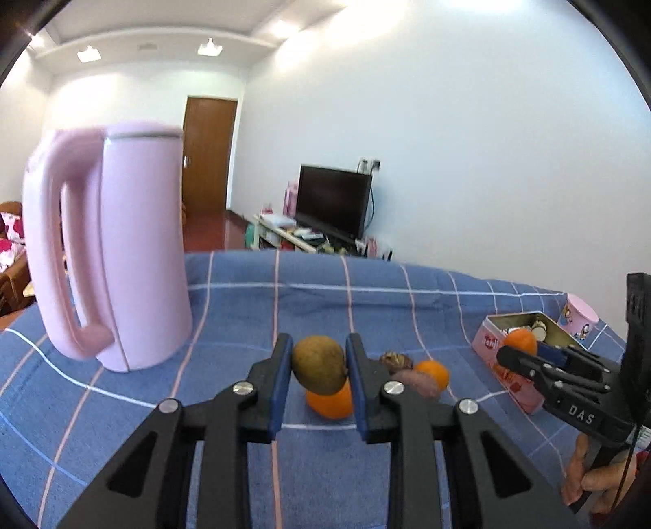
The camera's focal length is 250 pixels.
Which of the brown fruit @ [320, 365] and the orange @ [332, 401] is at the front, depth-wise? The brown fruit
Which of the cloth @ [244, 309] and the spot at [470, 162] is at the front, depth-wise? The cloth @ [244, 309]
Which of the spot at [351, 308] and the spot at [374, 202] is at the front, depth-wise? The spot at [351, 308]
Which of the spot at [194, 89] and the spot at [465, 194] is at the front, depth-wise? The spot at [465, 194]
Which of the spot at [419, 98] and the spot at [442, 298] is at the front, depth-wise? The spot at [442, 298]
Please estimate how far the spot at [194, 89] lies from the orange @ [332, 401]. About 450.9 centimeters
